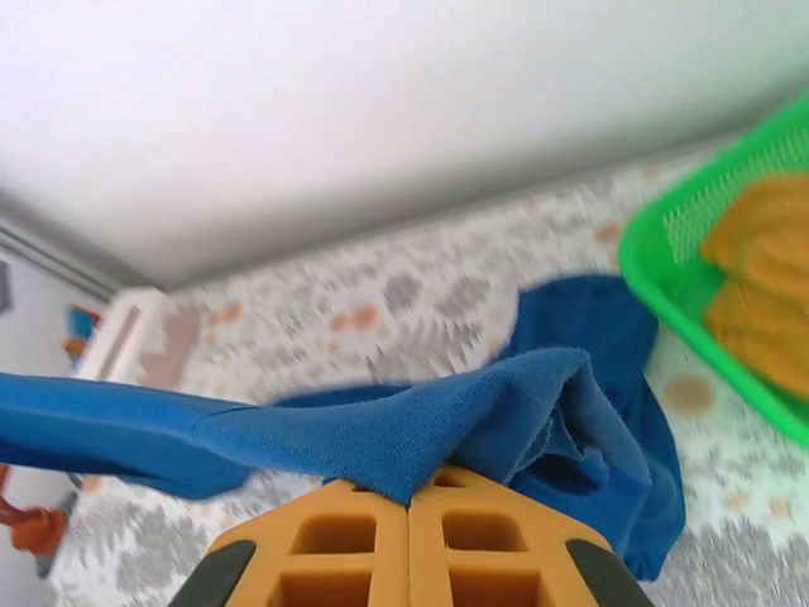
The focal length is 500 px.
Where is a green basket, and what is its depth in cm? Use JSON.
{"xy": [664, 271], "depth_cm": 47.3}
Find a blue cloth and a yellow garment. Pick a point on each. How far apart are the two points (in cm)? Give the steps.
Blue cloth: pixel (529, 420), depth ≈ 9.1 cm
Yellow garment: pixel (756, 315), depth ≈ 42.4 cm
Gap in the image plane ≈ 27.9 cm
Depth gap = 42.4 − 9.1 = 33.3 cm
Distance = √(gap in the image plane² + depth gap²) = √(27.9² + 33.3²) = 43.4 cm
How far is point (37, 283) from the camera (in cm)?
83.0
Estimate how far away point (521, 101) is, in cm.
54.9
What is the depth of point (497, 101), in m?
0.551
